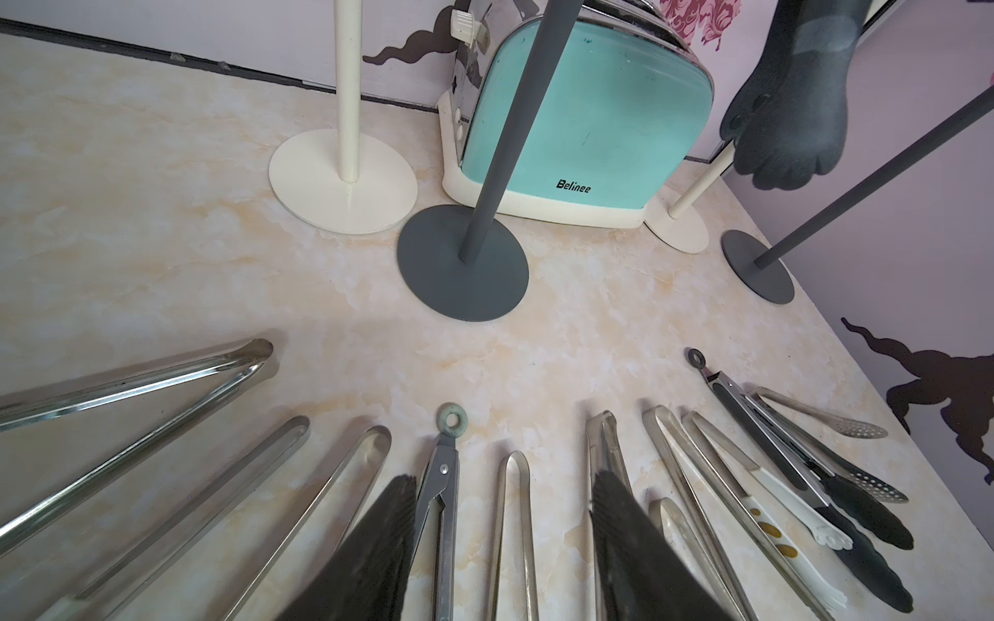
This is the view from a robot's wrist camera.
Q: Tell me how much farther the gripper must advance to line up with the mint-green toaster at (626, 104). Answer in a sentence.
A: The mint-green toaster at (626, 104) lies ahead of the gripper tips, along the gripper axis, by 30.2cm.
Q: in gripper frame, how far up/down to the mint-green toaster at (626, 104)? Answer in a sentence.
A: In gripper coordinates, the vertical correction needed to align with the mint-green toaster at (626, 104) is 9.3cm up.
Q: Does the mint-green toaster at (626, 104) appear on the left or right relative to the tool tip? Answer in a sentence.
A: Relative to the end effector, the mint-green toaster at (626, 104) falls on the right.
